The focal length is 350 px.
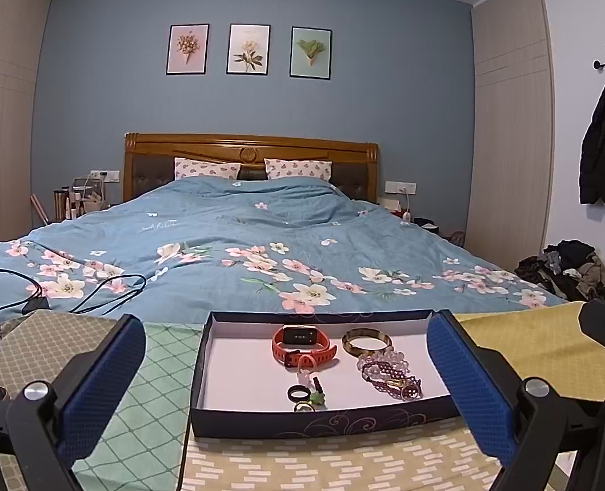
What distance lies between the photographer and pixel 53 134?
7.170 feet

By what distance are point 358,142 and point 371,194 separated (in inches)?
15.57

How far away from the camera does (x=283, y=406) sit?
301mm

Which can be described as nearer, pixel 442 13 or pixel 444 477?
pixel 444 477

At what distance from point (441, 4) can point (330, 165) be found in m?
1.758

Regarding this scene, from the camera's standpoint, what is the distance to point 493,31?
206.6 centimetres

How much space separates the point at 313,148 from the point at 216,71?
2.944ft

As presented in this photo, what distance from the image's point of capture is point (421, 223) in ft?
8.505

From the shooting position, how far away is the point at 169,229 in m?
1.106

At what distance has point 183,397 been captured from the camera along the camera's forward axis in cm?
29.8

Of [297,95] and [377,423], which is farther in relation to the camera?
[297,95]

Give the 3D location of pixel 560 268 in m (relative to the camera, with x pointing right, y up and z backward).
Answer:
(1.303, -0.144, -1.429)

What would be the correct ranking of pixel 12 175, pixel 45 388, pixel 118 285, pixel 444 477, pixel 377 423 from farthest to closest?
pixel 12 175
pixel 118 285
pixel 377 423
pixel 444 477
pixel 45 388

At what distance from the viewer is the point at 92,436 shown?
0.068 m

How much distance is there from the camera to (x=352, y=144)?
2.413 metres

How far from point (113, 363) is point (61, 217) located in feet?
8.474

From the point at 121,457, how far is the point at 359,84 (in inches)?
102.87

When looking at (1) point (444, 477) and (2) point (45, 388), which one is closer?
(2) point (45, 388)

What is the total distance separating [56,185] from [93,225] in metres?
1.634

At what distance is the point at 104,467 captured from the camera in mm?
190

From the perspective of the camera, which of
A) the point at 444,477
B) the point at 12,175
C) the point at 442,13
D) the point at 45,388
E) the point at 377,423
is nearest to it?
the point at 45,388

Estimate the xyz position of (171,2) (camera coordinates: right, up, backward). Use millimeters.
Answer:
(-984, 1824, -2058)

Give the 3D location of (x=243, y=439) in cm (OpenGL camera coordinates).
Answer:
(-4.6, -16.0, -25.5)
